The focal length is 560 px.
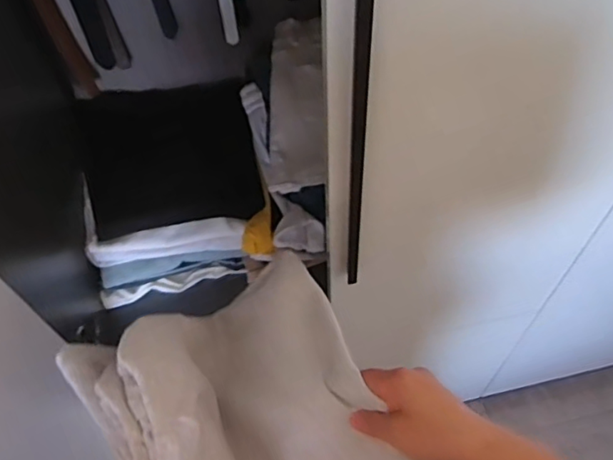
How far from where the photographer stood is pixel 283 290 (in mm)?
558

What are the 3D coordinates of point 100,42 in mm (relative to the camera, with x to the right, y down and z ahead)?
(-336, -301, 926)

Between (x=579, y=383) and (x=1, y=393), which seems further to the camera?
(x=579, y=383)

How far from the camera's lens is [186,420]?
0.42m

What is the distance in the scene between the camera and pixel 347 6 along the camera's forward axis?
383mm

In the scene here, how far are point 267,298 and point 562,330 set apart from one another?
3.219ft

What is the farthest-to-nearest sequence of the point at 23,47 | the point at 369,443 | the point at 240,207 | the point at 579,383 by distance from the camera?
the point at 579,383 → the point at 240,207 → the point at 23,47 → the point at 369,443

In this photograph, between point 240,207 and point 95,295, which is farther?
point 240,207

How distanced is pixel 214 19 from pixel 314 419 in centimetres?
72.6

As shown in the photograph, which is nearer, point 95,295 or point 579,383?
point 95,295

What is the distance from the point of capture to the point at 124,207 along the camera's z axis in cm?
101.7

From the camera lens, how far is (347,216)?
0.56m

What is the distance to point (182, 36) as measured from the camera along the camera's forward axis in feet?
3.12

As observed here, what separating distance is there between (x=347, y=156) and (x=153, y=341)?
231 mm

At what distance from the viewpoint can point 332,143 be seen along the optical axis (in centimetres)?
49.2

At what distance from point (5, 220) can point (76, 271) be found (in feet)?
0.43

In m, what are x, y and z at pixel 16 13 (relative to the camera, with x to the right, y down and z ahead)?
(-0.408, -0.299, 0.799)

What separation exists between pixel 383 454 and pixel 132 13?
0.78 m

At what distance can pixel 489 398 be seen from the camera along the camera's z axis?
1.26 m

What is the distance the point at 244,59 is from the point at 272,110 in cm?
13.0

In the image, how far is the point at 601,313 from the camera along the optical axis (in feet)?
4.09

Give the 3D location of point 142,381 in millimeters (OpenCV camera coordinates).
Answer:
(-124, 116, 412)

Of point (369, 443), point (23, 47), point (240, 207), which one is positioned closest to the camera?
point (369, 443)
